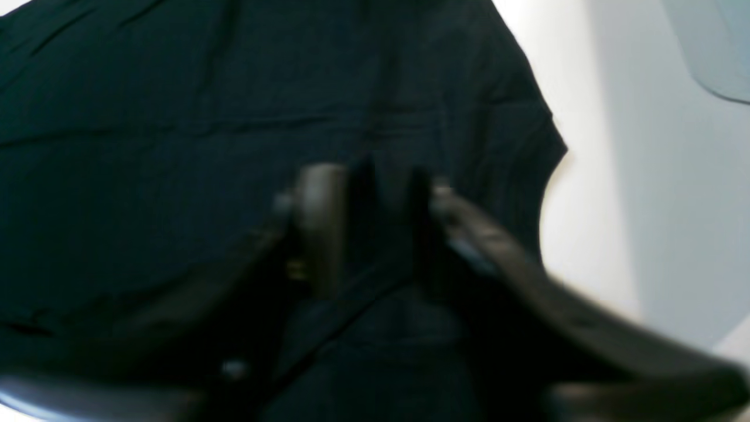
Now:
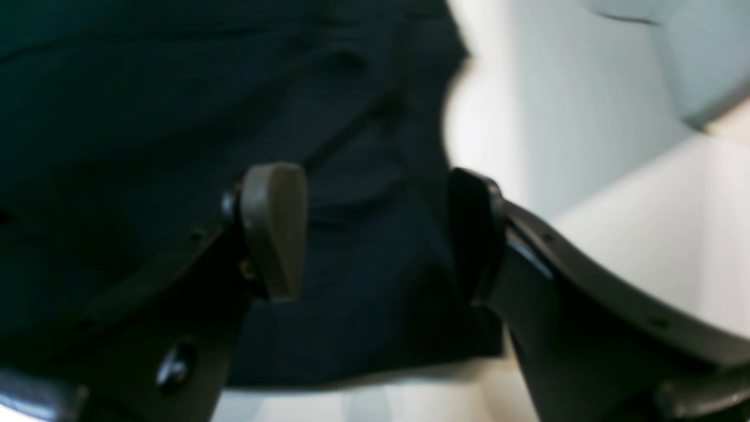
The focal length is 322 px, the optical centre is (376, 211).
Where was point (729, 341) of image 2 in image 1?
on the gripper
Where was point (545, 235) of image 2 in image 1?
on the gripper
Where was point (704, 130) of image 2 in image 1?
out of view
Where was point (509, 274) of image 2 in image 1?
on the gripper
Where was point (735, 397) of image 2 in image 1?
on the gripper
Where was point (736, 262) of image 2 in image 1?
out of view
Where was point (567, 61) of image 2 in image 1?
[678, 153]
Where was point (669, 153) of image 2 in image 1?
out of view
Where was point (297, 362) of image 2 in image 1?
out of view
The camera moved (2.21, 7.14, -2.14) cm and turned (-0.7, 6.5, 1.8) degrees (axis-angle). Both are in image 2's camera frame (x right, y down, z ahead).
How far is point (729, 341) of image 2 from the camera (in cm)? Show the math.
Same point in image 1: it moves with the camera, so can't triangulate
Depth by eye ≈ 4.8 cm
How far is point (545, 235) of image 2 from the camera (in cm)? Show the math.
Same point in image 1: it moves with the camera, so can't triangulate
Depth by eye ≈ 7.8 cm
